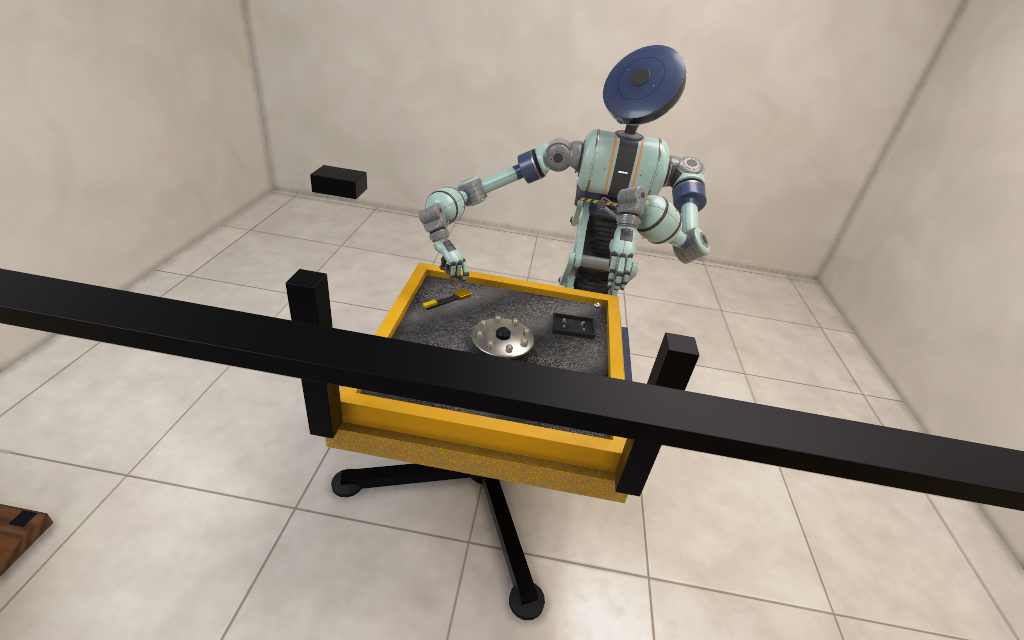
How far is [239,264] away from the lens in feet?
9.542

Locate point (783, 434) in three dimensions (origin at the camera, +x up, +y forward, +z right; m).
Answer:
(-0.184, 0.819, 0.437)

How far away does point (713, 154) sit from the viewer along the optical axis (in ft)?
10.596

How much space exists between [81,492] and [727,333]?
2968 mm

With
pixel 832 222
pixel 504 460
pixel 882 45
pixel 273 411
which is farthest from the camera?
pixel 832 222

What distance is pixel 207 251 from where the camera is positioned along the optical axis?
2.982 m

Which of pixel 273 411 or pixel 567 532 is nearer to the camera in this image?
pixel 567 532

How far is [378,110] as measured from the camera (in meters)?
3.360

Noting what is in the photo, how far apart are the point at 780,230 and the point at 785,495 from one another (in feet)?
6.795

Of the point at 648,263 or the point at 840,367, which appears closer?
the point at 840,367

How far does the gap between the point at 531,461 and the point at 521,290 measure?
0.735m

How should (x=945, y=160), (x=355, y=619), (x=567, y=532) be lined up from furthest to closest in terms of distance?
(x=945, y=160) → (x=567, y=532) → (x=355, y=619)

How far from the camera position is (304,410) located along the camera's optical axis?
207.8 cm

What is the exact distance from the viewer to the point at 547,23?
2951mm

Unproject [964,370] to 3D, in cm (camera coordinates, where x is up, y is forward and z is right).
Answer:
(-22.4, 225.6, 200.6)

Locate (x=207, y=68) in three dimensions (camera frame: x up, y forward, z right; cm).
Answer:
(143.6, 290.5, -173.8)

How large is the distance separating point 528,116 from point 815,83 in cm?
167.8

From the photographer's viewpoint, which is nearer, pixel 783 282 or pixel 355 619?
pixel 355 619

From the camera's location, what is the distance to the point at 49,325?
2.824 ft

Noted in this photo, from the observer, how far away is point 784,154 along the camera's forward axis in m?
3.173

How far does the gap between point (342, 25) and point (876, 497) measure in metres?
3.701

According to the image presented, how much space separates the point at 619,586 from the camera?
1631mm

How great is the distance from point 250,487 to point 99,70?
6.500ft
